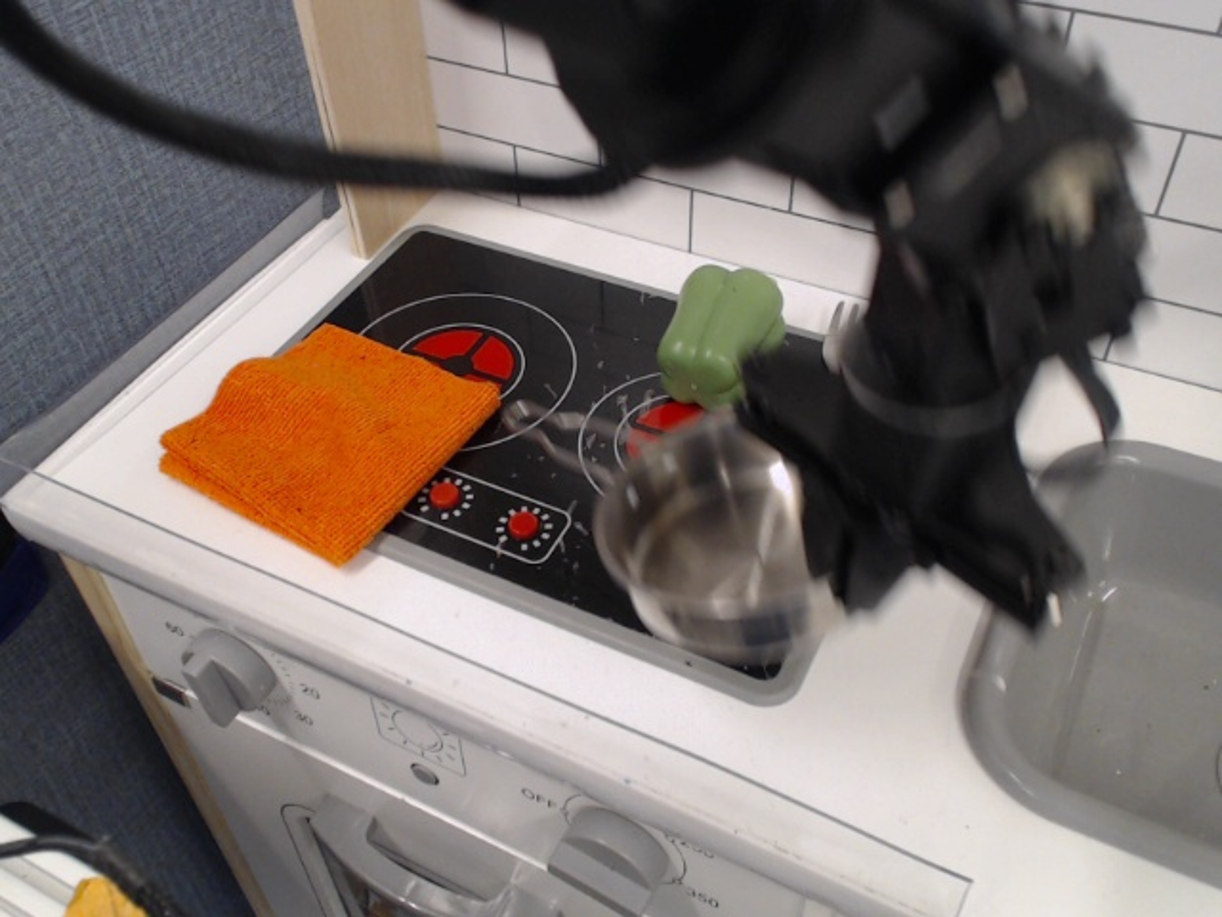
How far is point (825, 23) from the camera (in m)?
0.134
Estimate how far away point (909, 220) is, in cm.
18.3
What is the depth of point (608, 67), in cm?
13.4
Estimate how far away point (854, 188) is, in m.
0.179
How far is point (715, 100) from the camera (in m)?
0.140
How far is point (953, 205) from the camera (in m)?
0.183
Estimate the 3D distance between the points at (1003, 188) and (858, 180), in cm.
2.3
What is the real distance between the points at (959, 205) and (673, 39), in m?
0.068
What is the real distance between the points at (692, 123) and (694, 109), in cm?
0.3
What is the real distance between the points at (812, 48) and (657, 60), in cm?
1.8
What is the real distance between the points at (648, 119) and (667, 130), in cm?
1.0
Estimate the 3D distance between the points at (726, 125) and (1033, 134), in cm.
6.2
